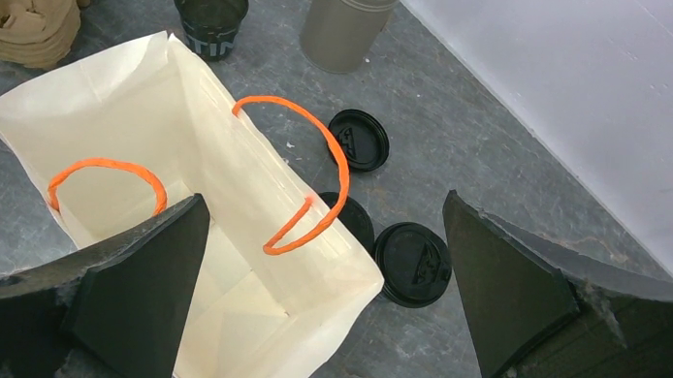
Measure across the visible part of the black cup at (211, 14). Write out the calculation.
Physical span ≈ 8.5 cm
Edge pixels: (182, 24), (248, 3)
Apparent span = √((248 - 182)² + (24 - 3)²) = 69 px
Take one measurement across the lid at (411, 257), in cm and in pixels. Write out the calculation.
Physical span ≈ 8.6 cm
Edge pixels: (403, 223), (424, 306)
Apparent span = √((424 - 403)² + (306 - 223)²) = 86 px
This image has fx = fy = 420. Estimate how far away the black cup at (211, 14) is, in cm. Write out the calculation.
Distance = focal length · physical span / apparent span = 420 · 8.5 / 69 = 51.7 cm
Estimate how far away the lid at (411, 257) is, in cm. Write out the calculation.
Distance = focal length · physical span / apparent span = 420 · 8.6 / 86 = 42.0 cm
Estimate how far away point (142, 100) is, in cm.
29.3
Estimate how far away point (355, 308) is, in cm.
23.5
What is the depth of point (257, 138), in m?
0.262
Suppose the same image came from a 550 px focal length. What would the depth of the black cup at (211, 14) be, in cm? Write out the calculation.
Distance = focal length · physical span / apparent span = 550 · 8.5 / 69 = 67.8 cm
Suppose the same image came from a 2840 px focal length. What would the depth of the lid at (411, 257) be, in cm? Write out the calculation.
Distance = focal length · physical span / apparent span = 2840 · 8.6 / 86 = 284.0 cm
